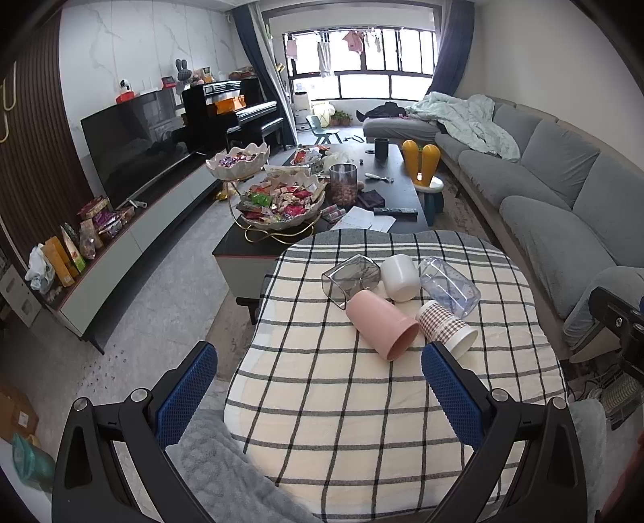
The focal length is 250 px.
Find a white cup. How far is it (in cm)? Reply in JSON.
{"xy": [399, 278], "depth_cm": 41.4}
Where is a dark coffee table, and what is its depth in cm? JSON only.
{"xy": [397, 193], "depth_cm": 94.2}
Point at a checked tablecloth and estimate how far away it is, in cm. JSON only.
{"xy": [342, 402], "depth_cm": 32.1}
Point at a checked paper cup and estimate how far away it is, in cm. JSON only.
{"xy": [444, 326], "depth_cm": 32.9}
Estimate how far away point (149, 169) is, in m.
1.48
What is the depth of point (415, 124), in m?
2.02
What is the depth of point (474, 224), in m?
1.43
